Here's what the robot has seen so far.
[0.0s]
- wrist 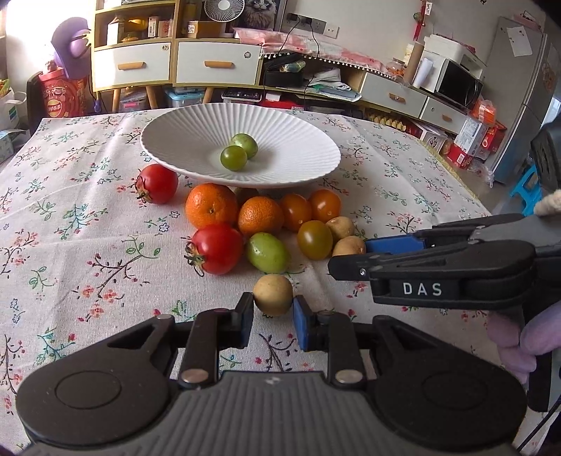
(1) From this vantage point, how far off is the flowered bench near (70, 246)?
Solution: 0.17 meters.
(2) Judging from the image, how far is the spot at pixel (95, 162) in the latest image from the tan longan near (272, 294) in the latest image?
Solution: 0.27 meters.
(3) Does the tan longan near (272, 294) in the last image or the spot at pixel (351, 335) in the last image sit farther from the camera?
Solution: The tan longan near (272, 294) in the last image.
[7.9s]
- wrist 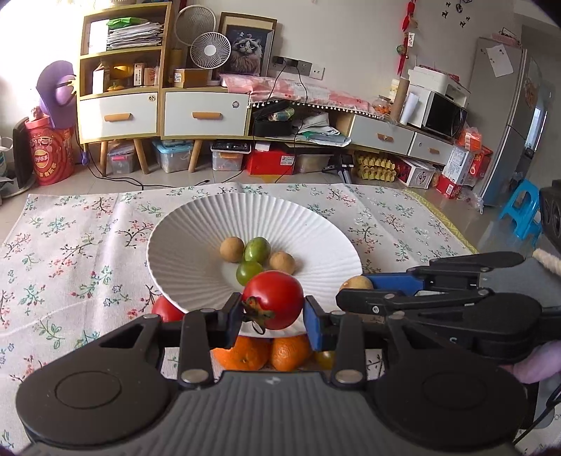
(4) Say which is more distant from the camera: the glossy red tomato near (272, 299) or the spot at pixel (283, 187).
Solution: The spot at pixel (283, 187).
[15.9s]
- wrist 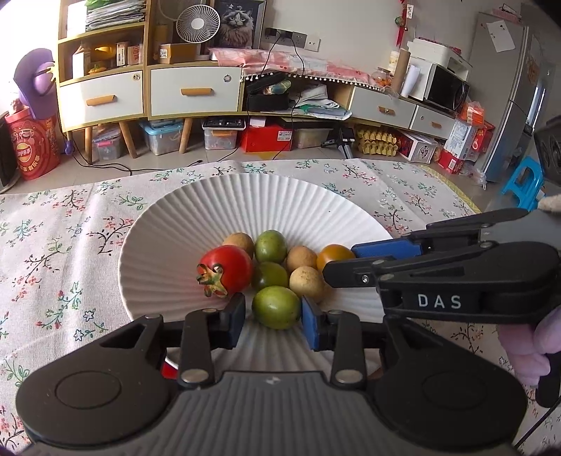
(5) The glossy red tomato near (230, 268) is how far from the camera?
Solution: 0.16 meters.
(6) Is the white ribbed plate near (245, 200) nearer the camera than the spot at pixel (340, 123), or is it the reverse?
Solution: The white ribbed plate near (245, 200).
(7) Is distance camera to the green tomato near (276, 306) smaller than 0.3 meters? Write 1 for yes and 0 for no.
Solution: 1
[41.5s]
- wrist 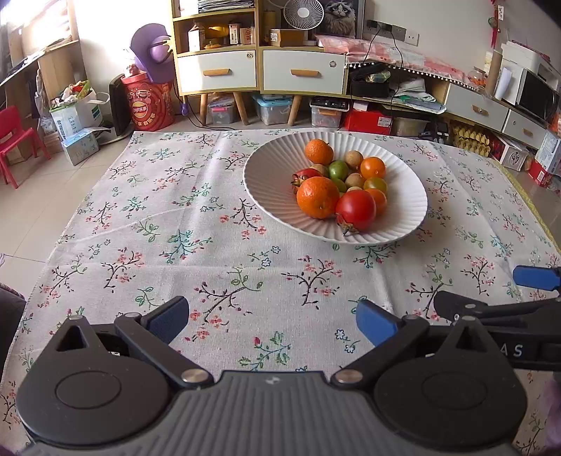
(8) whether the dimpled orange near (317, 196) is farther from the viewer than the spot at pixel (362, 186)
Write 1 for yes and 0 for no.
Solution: 0
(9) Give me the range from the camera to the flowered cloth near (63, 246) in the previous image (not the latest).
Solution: 0.20 meters.
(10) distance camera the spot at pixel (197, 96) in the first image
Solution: 1.06 meters.
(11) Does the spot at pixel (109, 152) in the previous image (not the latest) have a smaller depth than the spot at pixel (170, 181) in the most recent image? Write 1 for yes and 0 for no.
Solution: 0
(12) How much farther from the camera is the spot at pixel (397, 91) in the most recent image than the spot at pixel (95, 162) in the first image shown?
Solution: 0.74 meters.
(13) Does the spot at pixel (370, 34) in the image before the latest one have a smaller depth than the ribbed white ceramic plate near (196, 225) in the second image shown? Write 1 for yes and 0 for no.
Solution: 0
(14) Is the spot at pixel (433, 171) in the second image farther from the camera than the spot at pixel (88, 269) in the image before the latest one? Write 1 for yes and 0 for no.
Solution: 1
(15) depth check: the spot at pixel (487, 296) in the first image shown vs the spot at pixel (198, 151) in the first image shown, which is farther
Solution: The spot at pixel (198, 151) in the first image shown.
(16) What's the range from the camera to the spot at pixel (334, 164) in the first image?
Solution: 0.24 meters.
